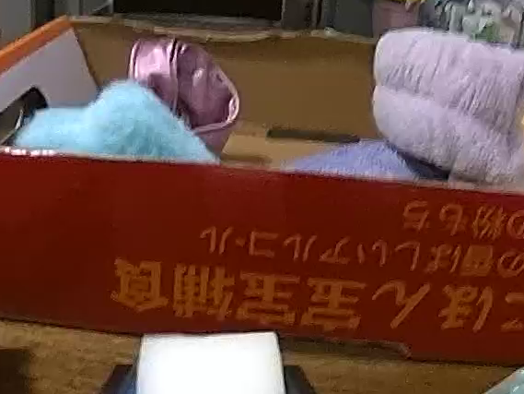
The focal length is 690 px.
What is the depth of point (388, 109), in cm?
29.3
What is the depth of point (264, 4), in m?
4.654
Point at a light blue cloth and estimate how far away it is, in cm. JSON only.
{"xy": [115, 123], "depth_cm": 21.4}
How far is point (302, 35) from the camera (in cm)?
41.0
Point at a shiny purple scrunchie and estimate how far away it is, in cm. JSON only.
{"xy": [184, 86], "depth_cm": 35.6}
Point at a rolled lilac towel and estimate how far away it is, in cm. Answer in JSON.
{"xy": [456, 104], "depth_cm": 25.1}
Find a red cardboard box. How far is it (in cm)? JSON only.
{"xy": [299, 284], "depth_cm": 22.6}
